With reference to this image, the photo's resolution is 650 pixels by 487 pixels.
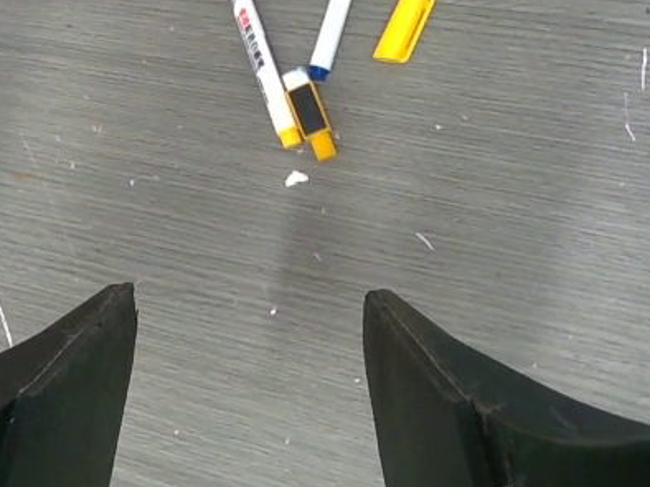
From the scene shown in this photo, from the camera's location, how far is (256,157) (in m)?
0.31

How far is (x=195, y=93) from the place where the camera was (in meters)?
0.31

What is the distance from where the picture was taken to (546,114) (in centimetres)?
28.7

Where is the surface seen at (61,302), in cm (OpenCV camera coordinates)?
(-13.5, 3.1, 32.2)

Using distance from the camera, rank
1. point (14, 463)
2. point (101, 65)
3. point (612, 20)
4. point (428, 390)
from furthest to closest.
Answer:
point (101, 65) > point (612, 20) > point (428, 390) > point (14, 463)

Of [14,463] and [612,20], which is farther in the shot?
[612,20]

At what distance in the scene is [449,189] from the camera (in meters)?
0.29

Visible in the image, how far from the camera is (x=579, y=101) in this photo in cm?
28.5

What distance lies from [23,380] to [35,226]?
0.26 m

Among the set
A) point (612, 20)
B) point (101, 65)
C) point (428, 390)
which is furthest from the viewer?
point (101, 65)

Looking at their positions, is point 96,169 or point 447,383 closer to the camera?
point 447,383

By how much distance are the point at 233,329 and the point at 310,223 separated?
63mm

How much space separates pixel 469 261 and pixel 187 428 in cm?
15.5

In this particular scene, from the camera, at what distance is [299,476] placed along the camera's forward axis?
1.004 feet

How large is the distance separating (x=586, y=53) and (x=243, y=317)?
0.626 feet

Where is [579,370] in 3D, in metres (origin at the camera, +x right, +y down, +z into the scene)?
(0.107, 0.054, 0.287)

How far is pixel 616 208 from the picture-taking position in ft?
0.93

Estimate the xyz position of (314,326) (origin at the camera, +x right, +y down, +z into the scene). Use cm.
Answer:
(-0.6, 3.8, 30.4)

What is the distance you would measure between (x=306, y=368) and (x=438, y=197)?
0.325 feet

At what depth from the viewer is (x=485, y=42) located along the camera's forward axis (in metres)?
0.29

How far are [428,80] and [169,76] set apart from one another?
12.4 centimetres

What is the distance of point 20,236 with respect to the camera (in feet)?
1.07

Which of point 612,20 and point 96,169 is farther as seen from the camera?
point 96,169
